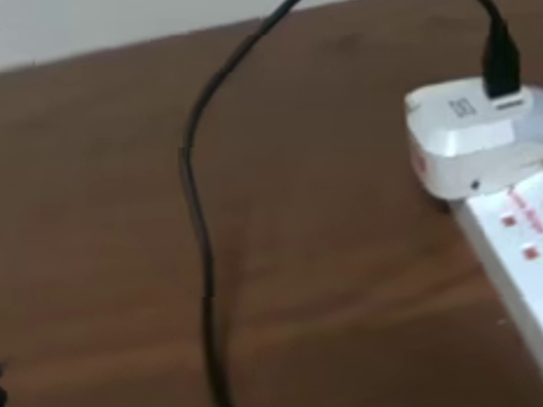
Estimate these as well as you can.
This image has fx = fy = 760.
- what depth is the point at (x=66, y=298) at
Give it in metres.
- 0.377 m
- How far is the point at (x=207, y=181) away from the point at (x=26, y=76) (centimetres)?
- 23.3 cm
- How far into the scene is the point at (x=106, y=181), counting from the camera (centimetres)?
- 45.3 cm
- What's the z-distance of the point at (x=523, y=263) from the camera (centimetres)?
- 30.4 cm
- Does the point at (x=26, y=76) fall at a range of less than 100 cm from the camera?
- Yes
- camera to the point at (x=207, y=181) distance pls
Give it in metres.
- 0.436 m
